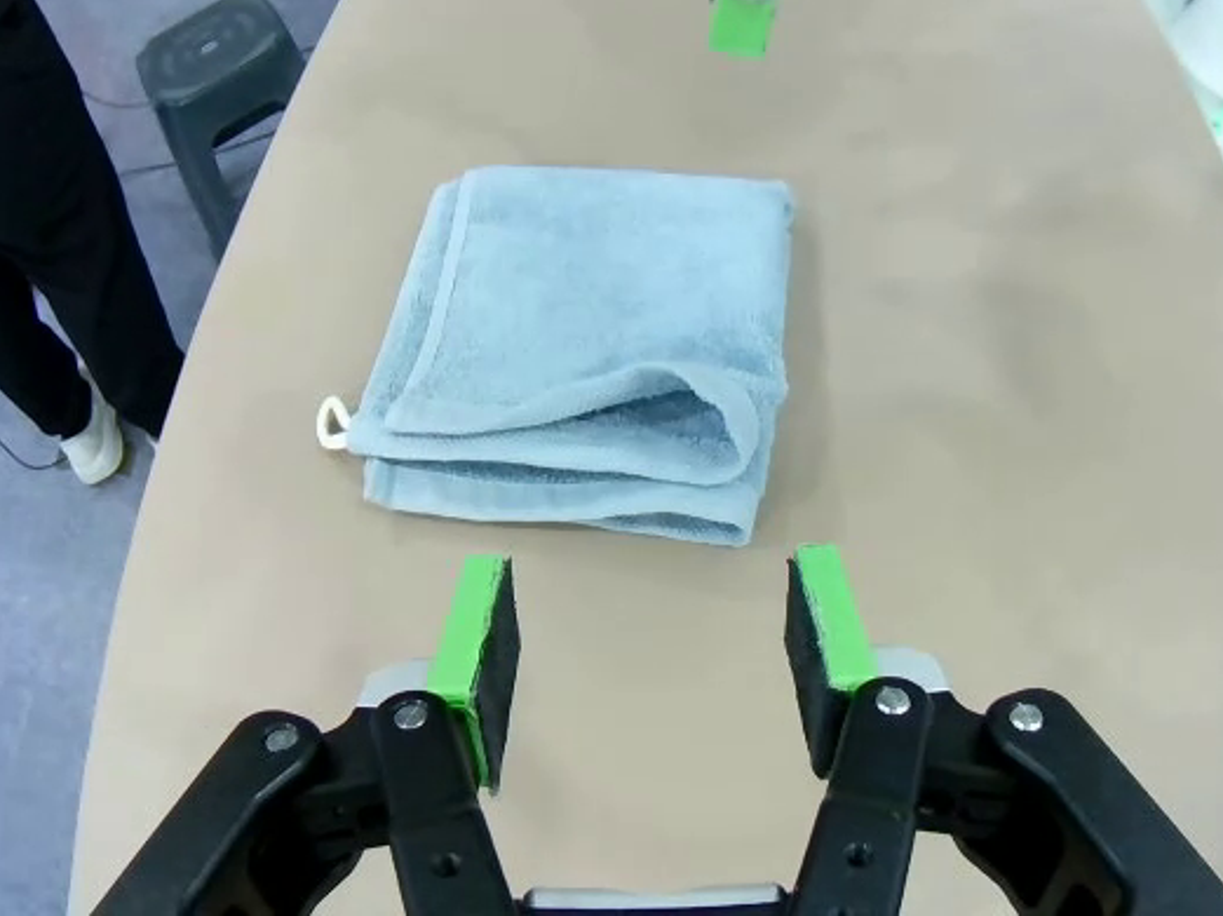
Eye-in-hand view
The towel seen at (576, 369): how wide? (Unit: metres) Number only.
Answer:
0.184
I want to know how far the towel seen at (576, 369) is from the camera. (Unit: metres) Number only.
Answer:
0.378
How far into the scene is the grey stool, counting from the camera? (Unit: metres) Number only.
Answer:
1.217
